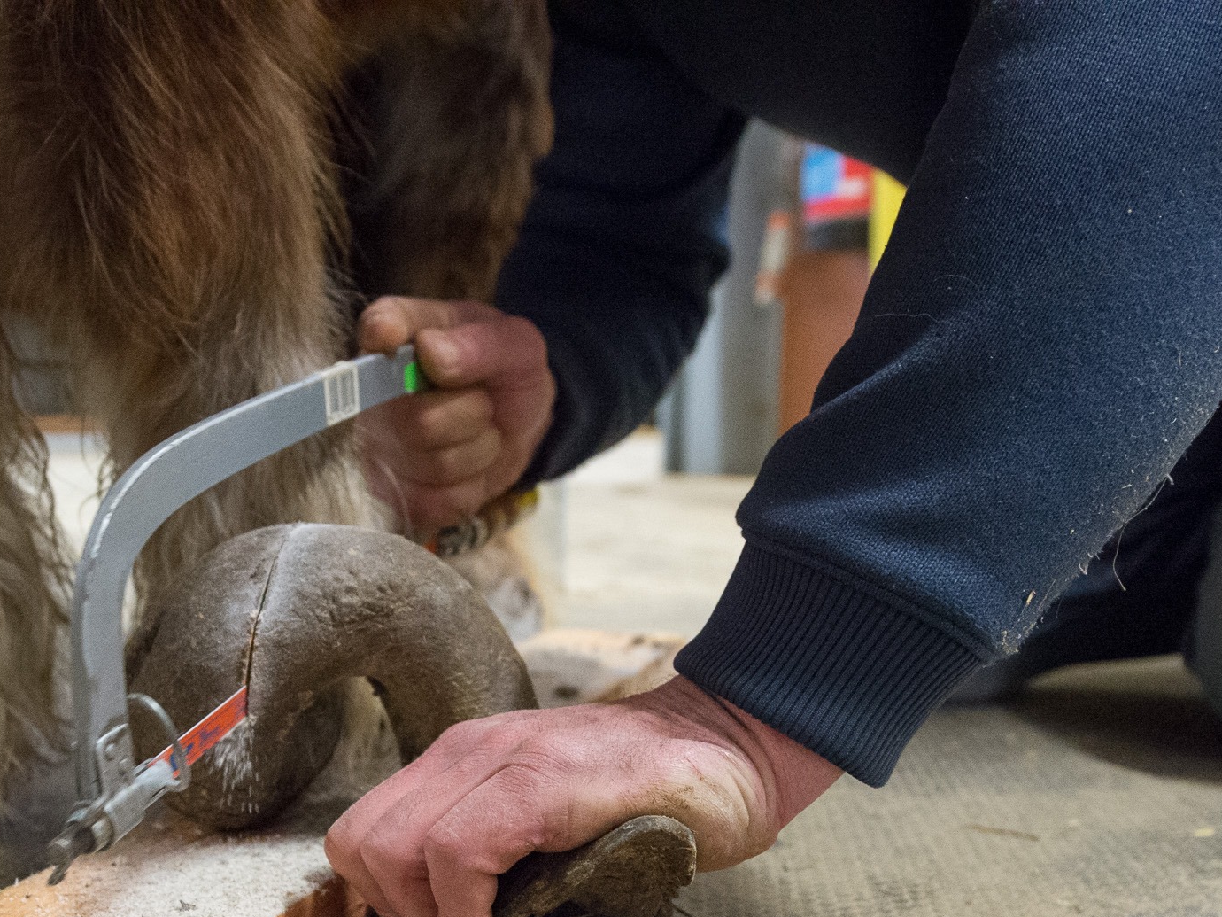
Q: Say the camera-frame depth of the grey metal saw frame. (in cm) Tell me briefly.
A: Maybe 56.2 cm.
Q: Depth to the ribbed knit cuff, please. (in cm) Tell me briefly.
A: The camera is 53.8 cm from the ribbed knit cuff.
